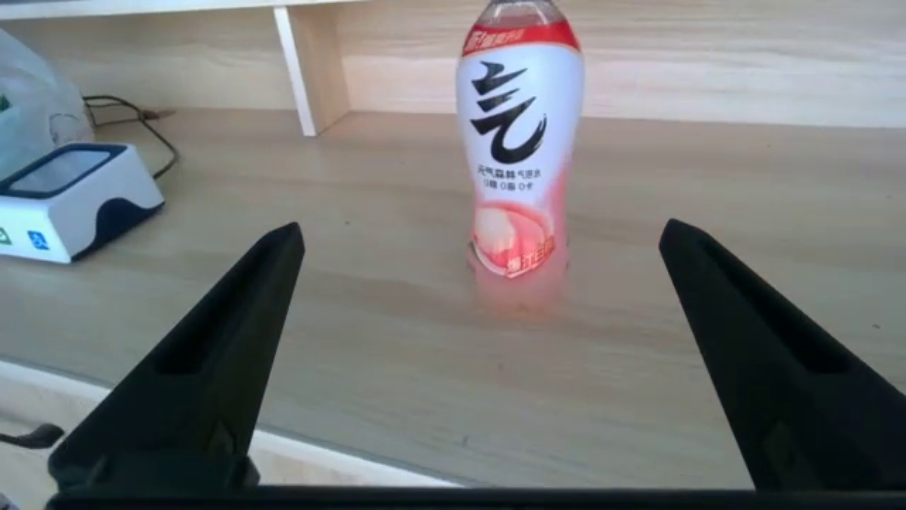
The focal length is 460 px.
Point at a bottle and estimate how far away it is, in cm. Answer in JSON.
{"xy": [520, 72], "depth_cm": 20.2}
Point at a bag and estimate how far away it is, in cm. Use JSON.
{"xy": [46, 122], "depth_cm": 53.5}
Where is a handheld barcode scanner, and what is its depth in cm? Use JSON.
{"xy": [77, 199], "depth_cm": 38.7}
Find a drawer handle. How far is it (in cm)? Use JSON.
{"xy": [43, 438], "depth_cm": 35.2}
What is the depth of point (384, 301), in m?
0.33
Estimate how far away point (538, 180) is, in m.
0.24
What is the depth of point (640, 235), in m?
0.38
